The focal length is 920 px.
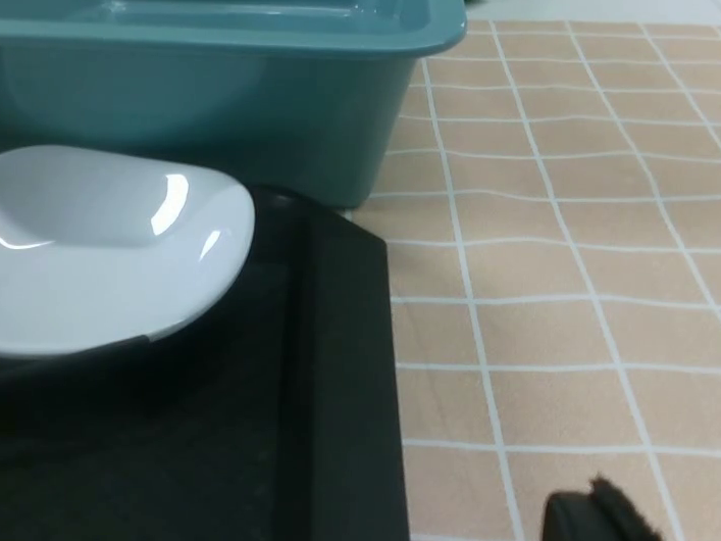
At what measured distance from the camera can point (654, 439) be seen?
32.2cm

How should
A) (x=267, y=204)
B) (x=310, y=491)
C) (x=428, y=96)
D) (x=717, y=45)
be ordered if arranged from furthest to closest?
(x=717, y=45) → (x=428, y=96) → (x=267, y=204) → (x=310, y=491)

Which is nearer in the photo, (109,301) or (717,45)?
(109,301)

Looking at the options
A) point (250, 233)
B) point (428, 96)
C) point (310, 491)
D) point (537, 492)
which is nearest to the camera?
point (310, 491)

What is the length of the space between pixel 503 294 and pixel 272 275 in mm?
96

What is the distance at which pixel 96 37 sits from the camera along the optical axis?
34.9 cm

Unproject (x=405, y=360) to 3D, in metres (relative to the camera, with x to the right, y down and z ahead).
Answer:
(0.017, 0.034, 0.349)

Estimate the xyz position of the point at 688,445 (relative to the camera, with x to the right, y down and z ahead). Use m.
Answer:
(0.112, 0.060, 0.320)

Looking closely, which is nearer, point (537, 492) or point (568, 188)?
point (537, 492)

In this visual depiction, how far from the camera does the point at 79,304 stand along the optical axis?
355mm

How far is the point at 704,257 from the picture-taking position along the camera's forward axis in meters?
0.414

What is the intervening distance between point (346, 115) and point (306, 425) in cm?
15.4

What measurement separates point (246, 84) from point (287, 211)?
58mm

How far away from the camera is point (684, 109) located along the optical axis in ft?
1.752

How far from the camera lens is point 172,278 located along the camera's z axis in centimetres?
36.4

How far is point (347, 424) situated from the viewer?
27.8 centimetres

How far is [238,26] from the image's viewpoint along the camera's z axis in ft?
1.993

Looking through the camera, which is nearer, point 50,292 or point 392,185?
point 50,292

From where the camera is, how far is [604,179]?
467mm

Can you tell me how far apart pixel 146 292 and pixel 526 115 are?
0.255 m

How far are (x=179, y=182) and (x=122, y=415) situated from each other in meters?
0.113

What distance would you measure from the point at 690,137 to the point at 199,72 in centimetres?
27.8

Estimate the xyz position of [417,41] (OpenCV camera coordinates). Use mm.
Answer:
(22, -88, 362)
